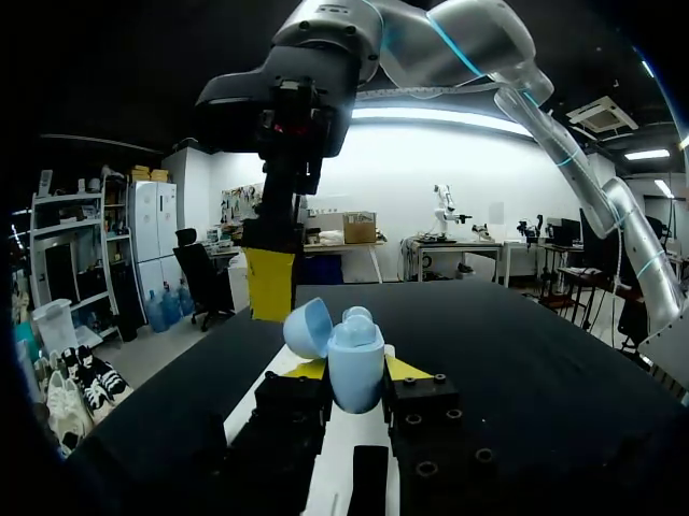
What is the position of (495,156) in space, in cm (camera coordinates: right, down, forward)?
(204.7, -173.3, 267.3)

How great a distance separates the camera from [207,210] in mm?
3117

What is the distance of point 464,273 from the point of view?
110.04 inches

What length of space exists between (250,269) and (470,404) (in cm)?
23.0

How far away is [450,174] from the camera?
2795mm

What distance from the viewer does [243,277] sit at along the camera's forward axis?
204.6 centimetres

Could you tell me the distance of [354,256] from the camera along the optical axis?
3.088 meters

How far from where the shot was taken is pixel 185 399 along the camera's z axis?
176 mm

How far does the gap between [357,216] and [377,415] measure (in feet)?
7.770

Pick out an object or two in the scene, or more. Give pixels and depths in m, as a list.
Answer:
- pale blue earbud case (355,353): 0.080 m

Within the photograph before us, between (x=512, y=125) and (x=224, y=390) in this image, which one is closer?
(x=224, y=390)

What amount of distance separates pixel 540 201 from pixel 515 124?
130.0 cm

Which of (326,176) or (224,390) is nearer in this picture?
(224,390)

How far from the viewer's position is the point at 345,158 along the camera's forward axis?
290.7cm

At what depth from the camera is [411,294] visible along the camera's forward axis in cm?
56.2

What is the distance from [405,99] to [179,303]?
3922 millimetres

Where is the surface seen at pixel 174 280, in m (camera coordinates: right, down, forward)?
(-2.687, 0.134, 2.489)
